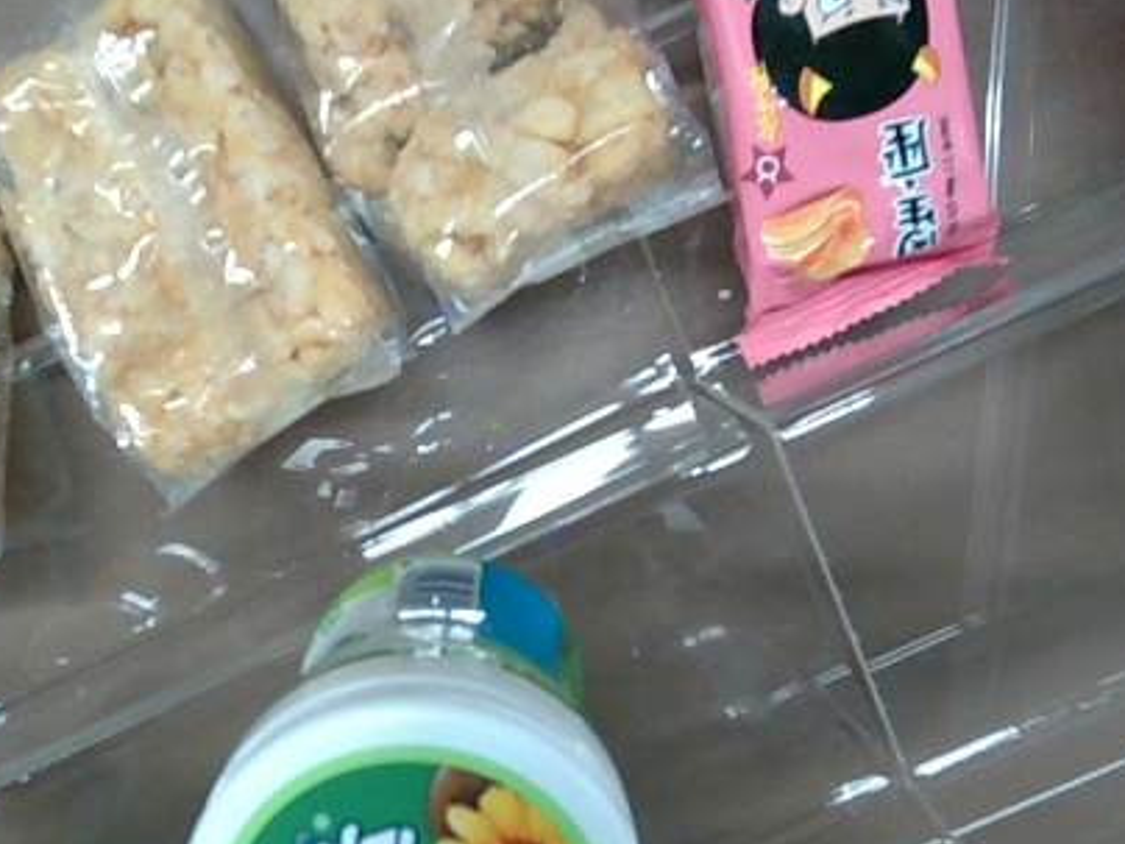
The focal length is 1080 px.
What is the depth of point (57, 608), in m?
0.291
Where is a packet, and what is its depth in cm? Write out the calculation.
Location: (839, 79)
Endpoints: (718, 104), (965, 65)
Span in pixels = sqrt((965 - 718)**2 + (104 - 65)**2) = 250 px
Actual span ~ 4.8 cm
Depth = focal length * actual span / span in pixels = 1080 * 4.8 / 250 = 20.7 cm
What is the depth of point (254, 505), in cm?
28.6
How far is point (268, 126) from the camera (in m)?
0.235
